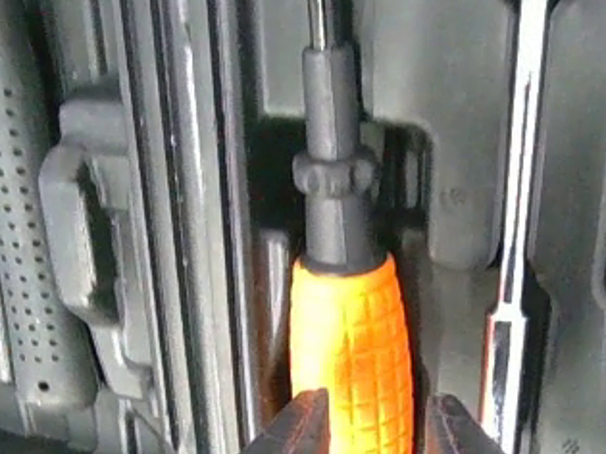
<question>What's the range from the camera to the orange-handled driver at (x=349, y=339)? Report lengths in millimetres. Roughly is fine. Don't use digits.</question>
<answer>one hundred forty-eight millimetres</answer>
<question>What's the front-to-back distance from the tool case at (x=589, y=58) to the orange driver handle at (x=353, y=385), relative to the camera? Report lengths in millimetres. Roughly is fine. Don't use digits.</question>
<answer>twenty-seven millimetres</answer>
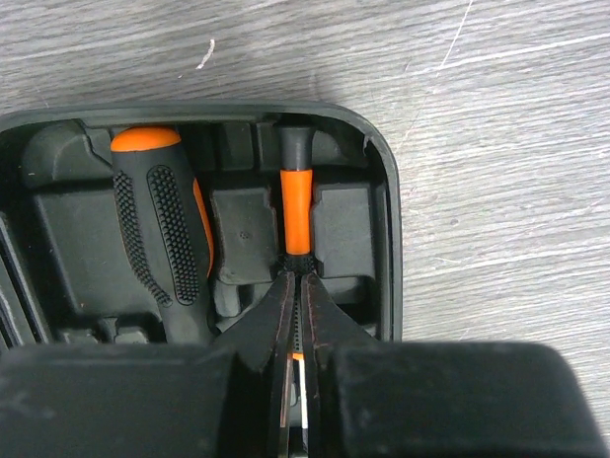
<question>What's the range from the camera to the thin driver at (x=297, y=205)? Report lengths in millimetres. Roughly is fine. Don't use digits.</question>
<answer>one hundred thirty-nine millimetres</answer>
<question>What's the front-to-back distance from the spot at (x=268, y=14) to the spot at (x=440, y=194), relative to the camera? Report lengths in millimetres. Roughly is fine. Don't use digits.</question>
<answer>thirty millimetres</answer>
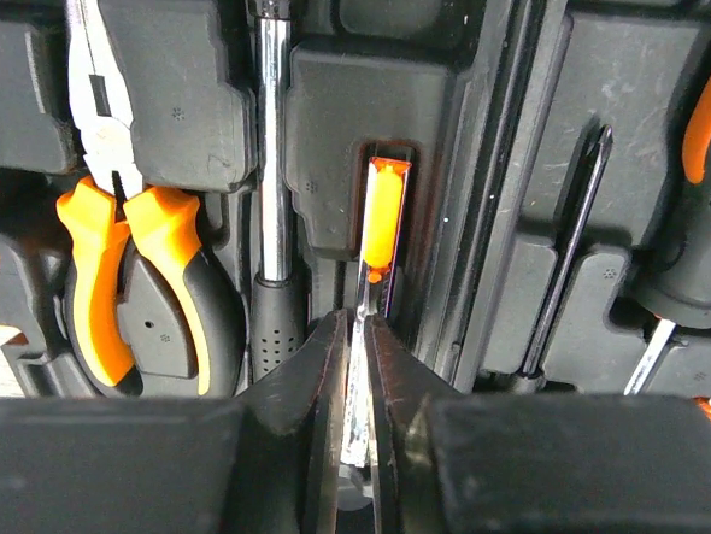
<question>What's the range from the camera to the thin driver at (x=382, y=218)? Report lengths in millimetres. Roughly is fine. Don't use digits.</question>
<answer>one hundred thirty-one millimetres</answer>
<question>What's the front-to-back distance from the spot at (x=12, y=529) to the spot at (x=704, y=219), relative to the camera? Report lengths in millimetres. Roughly is fine. Don't use digits.</question>
<answer>ninety millimetres</answer>
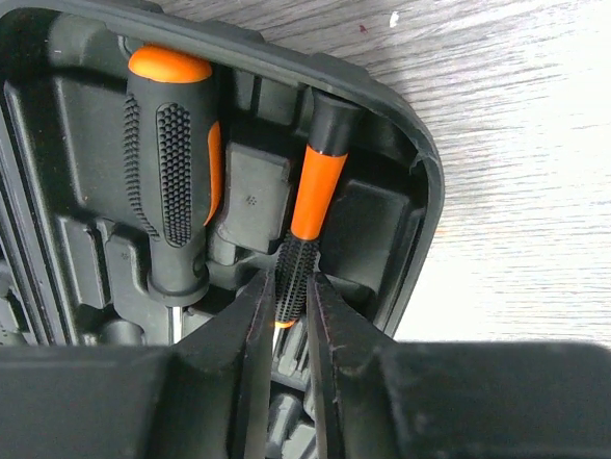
<question>What's the range from the camera to the thin orange-and-black driver at (x=308, y=225)? Report lengths in millimetres. Roughly is fine. Don't use digits.</question>
<answer>one hundred twenty-three millimetres</answer>
<question>What's the front-to-back distance from the spot at (x=79, y=390) to the spot at (x=523, y=59), relative to the camera? Report lengths in millimetres. Roughly is fine. Don't use digits.</question>
<answer>seventy-nine millimetres</answer>
